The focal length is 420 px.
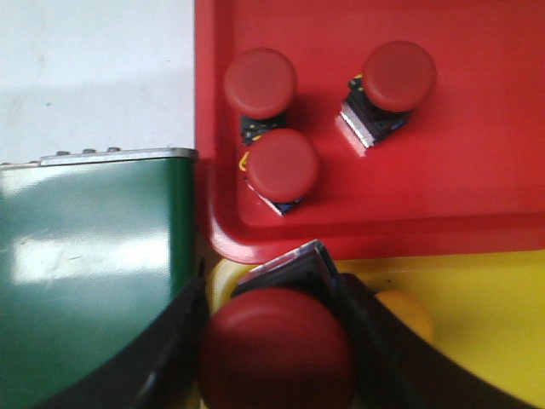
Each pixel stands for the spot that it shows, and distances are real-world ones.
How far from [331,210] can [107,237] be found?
0.140 metres

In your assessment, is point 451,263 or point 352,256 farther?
point 451,263

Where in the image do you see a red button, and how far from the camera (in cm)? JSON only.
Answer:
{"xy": [277, 351], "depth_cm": 8.7}

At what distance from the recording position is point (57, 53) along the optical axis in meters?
0.309

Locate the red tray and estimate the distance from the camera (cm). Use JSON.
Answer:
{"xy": [477, 170], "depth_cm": 28.4}

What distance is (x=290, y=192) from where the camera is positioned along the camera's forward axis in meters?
0.209

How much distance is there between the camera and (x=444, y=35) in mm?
299

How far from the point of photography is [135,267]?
215 mm

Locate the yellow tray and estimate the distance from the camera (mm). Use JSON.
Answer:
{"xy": [485, 324], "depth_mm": 273}

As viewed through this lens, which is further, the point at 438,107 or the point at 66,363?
the point at 438,107

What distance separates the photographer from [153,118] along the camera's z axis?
0.297m

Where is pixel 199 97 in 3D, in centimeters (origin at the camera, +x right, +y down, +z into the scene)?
(-4.4, -6.1, 26.5)

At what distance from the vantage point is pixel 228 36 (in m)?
0.293

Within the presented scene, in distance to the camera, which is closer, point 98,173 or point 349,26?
point 98,173

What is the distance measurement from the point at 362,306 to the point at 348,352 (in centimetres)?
1.0

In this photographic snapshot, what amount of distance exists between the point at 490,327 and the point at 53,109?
1.086ft

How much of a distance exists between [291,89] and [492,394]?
17.8cm

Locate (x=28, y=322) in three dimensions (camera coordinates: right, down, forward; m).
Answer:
(-0.121, 0.064, 0.212)

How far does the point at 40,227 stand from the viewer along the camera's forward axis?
218 mm

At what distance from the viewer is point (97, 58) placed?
1.006 feet
